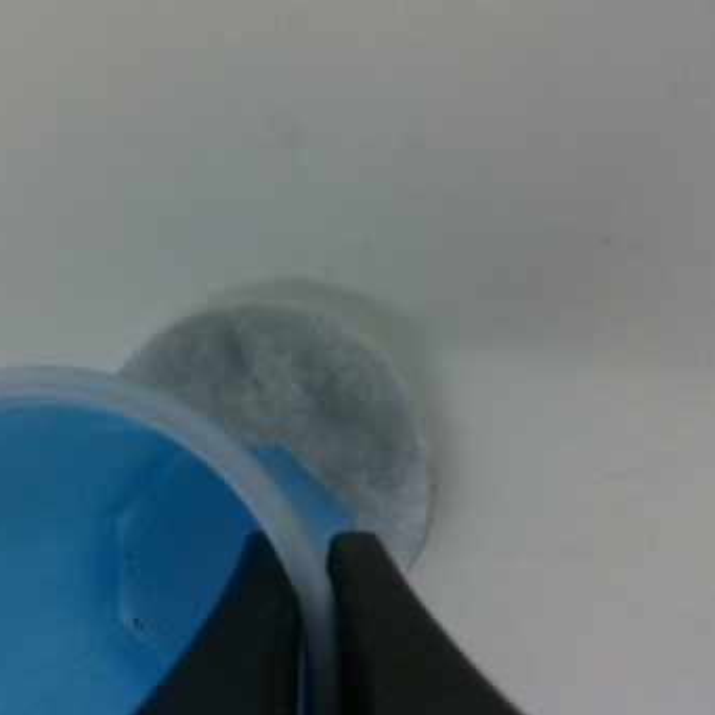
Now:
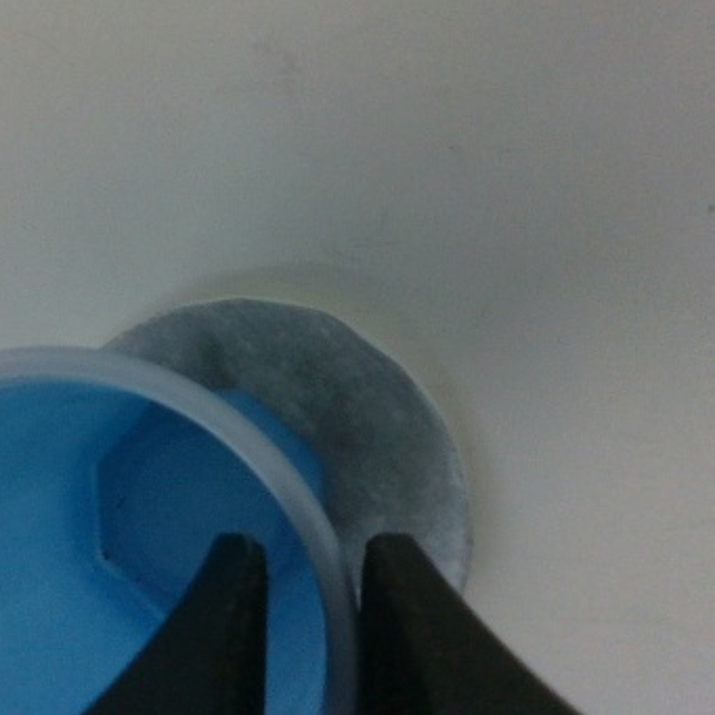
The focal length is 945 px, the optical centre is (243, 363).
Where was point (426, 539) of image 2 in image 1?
[399, 491]
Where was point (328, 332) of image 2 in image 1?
[323, 328]
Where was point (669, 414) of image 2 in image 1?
[584, 390]
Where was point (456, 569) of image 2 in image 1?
[420, 519]
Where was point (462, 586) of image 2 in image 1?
[428, 525]
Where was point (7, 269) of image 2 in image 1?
[72, 282]
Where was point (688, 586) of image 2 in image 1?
[603, 523]
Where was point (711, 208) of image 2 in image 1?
[611, 234]
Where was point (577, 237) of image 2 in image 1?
[512, 256]
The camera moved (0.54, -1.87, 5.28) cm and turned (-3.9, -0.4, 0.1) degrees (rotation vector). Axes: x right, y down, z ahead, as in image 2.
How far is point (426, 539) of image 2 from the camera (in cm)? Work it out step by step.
Match in image 1: (399, 491)
Lens distortion: small
Corrected for the turn = (399, 491) rotated by (3.9, 0.4, -0.1) degrees = (405, 426)
Shift in y = 426 − 539 = -113 px
Pixels from centre = 426 − 363 = 63 px
Depth = (focal length × move down − pixels from centre × move ahead) / shift = (945 × (-1.87) − 63 × 5.28) / (-113) = (-1767.15 − 332.64) / (-113) = -2099.79 / (-113) = 18.6 cm
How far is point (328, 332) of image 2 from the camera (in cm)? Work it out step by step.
Match in image 1: (323, 328)
Lens distortion: small
Corrected for the turn = (323, 328) rotated by (3.9, 0.4, -0.1) degrees = (330, 263)
Shift in y = 263 − 332 = -69 px
Pixels from centre = 263 − 363 = -100 px
Depth = (focal length × move down − pixels from centre × move ahead) / shift = (945 × (-1.87) − (-100) × 5.28) / (-69) = (-1767.15 − (-528)) / (-69) = -1239.15 / (-69) = 18.0 cm
